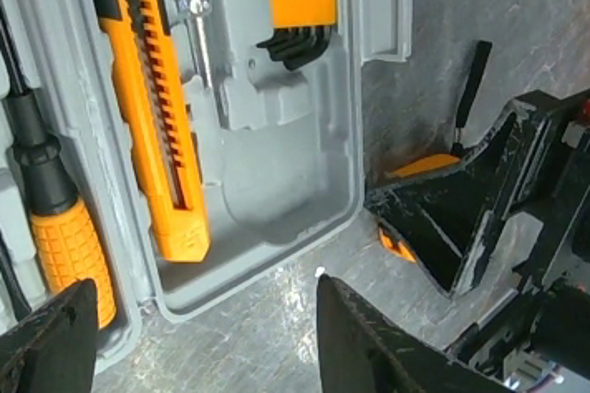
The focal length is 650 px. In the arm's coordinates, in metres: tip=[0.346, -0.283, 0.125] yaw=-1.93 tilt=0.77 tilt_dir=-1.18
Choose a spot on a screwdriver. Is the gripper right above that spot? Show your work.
Screwdriver: pixel (65, 232)
Spot straight below the gripper: (49, 187)
Offset right in the image ≈ 0.003 m
Offset up in the image ≈ -0.017 m
Image right, in the arm's axes = (cos(yaw), sin(yaw)) = (cos(-1.93), sin(-1.93)) = (-0.352, -0.936)
Image up, in the arm's axes = (-sin(yaw), cos(yaw)) = (0.936, -0.352)
Move = offset right × image right + offset up × image up = 0.003 × (-0.352, -0.936) + (-0.017) × (0.936, -0.352) = (-0.017, 0.003) m
Target = tip + move = (0.346, -0.283) + (-0.017, 0.003) = (0.329, -0.280) m
Length of the move = √((-0.017)² + 0.003²) = 0.017 m
Lined up (within 0.02 m)? 0.017 < 0.02, so yes
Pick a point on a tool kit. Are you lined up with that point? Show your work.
Tool kit: pixel (55, 48)
Spot straight below the gripper: (49, 187)
Offset right in the image ≈ 0.004 m
Offset up in the image ≈ 0.045 m
Image right, in the arm's axes = (cos(yaw), sin(yaw)) = (cos(-1.93), sin(-1.93)) = (-0.352, -0.936)
Image up, in the arm's axes = (-sin(yaw), cos(yaw)) = (0.936, -0.352)
Move = offset right × image right + offset up × image up = 0.004 × (-0.352, -0.936) + 0.045 × (0.936, -0.352) = (0.041, -0.020) m
Target = tip + move = (0.346, -0.283) + (0.041, -0.020) = (0.387, -0.303) m
Length of the move = √(0.041² + (-0.020)²) = 0.046 m
Lined up (within 0.02 m)? 0.046 ≥ 0.02, so no
